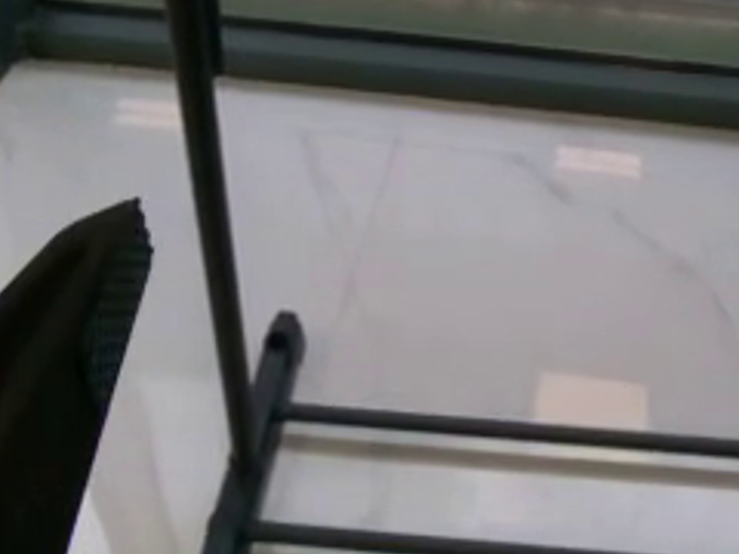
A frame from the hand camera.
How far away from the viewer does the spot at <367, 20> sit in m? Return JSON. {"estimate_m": 1.50}
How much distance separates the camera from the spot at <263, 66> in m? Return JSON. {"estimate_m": 1.49}
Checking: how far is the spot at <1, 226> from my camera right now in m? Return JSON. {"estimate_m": 1.25}
